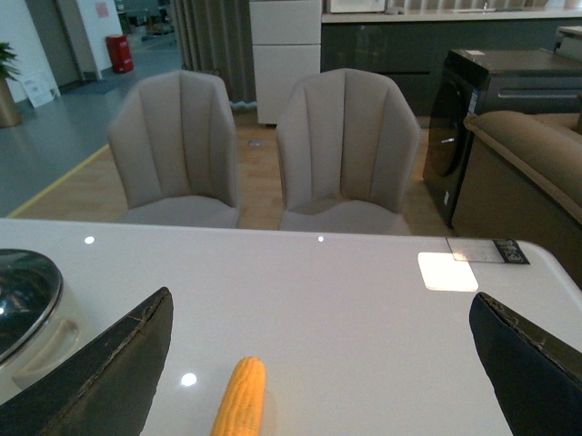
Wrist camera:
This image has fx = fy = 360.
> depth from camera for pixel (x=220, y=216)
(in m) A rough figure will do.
About 1.35 m
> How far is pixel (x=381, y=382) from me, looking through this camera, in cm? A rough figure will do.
About 47 cm
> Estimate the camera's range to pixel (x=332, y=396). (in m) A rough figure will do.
About 0.45 m
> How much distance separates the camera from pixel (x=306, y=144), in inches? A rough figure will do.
About 48 in
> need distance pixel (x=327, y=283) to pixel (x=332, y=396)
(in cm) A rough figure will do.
About 22 cm
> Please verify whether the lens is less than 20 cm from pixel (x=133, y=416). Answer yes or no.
Yes
